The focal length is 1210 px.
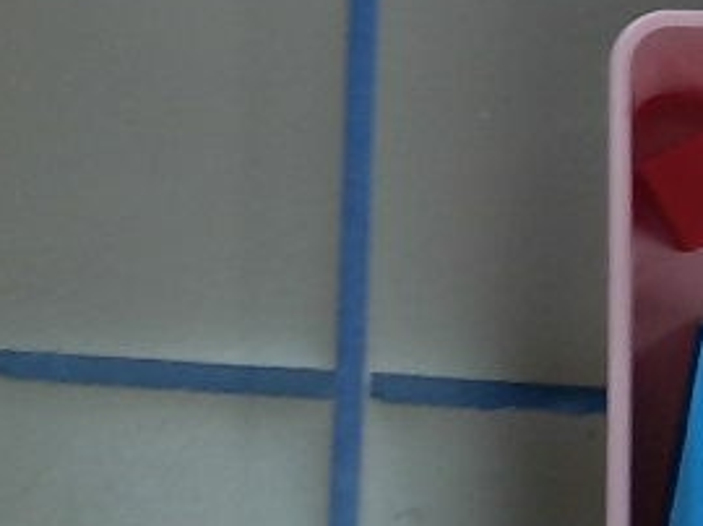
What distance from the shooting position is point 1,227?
0.433 meters

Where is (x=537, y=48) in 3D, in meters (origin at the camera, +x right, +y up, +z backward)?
(0.062, 0.072, -0.398)

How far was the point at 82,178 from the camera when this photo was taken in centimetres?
42.8

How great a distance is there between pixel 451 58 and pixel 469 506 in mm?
151

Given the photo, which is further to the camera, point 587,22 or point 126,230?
point 126,230

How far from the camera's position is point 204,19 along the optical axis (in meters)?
0.419

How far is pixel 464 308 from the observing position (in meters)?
0.405

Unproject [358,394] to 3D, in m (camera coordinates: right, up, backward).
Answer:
(0.003, -0.044, -0.412)

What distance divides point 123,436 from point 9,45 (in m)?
0.138

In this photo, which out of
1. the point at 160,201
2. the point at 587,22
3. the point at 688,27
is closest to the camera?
the point at 688,27

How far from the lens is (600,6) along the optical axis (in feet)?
1.292

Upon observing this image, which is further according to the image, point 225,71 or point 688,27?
point 225,71

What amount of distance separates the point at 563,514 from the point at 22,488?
184 mm

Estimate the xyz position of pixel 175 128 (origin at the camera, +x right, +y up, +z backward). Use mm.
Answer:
(-58, 46, -421)

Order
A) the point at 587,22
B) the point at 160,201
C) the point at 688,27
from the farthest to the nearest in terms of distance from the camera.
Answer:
the point at 160,201, the point at 587,22, the point at 688,27

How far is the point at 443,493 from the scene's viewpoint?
408 millimetres

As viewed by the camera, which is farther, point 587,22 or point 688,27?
point 587,22

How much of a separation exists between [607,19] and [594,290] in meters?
0.091

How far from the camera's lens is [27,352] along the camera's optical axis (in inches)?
17.02

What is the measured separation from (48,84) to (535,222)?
17.2cm

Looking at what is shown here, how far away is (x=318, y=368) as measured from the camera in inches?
16.29

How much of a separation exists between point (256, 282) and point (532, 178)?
99mm

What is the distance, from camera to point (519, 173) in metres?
0.400
